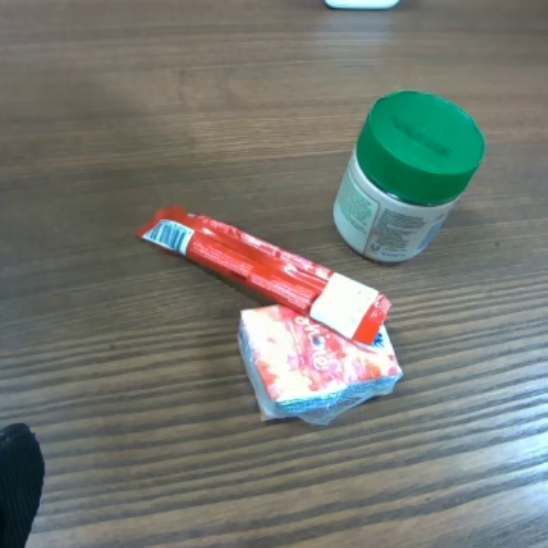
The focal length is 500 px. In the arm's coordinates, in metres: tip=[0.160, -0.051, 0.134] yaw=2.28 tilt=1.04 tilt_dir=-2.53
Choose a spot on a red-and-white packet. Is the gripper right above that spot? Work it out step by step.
Red-and-white packet: at (321, 294)
Where the gripper would land: (239, 531)
Error right in the image ≈ 0.032 m
Error up in the image ≈ 0.106 m
Image right, in the arm's axes = (cos(yaw), sin(yaw)) = (cos(2.28), sin(2.28)) = (-0.651, 0.759)
Image up, in the arm's axes = (-sin(yaw), cos(yaw)) = (-0.759, -0.651)
Move = error right * image right + error up * image up = 0.032 * (-0.651, 0.759) + 0.106 * (-0.759, -0.651) = (-0.101, -0.045) m
New position = tip + move = (0.160, -0.051) + (-0.101, -0.045) = (0.059, -0.096) m
Distance to move = sqrt((-0.101)^2 + (-0.045)^2) = 0.111 m
Lined up (within 0.02 m)? 0.111 >= 0.02, so no
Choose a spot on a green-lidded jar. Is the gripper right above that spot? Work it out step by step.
Green-lidded jar: at (420, 149)
Where the gripper would land: (239, 531)
Error right in the image ≈ 0.075 m
Error up in the image ≈ 0.170 m
Image right, in the arm's axes = (cos(yaw), sin(yaw)) = (cos(2.28), sin(2.28)) = (-0.651, 0.759)
Image up, in the arm's axes = (-sin(yaw), cos(yaw)) = (-0.759, -0.651)
Move = error right * image right + error up * image up = 0.075 * (-0.651, 0.759) + 0.170 * (-0.759, -0.651) = (-0.178, -0.054) m
New position = tip + move = (0.160, -0.051) + (-0.178, -0.054) = (-0.018, -0.105) m
Distance to move = sqrt((-0.178)^2 + (-0.054)^2) = 0.186 m
Lined up (within 0.02 m)? 0.186 >= 0.02, so no
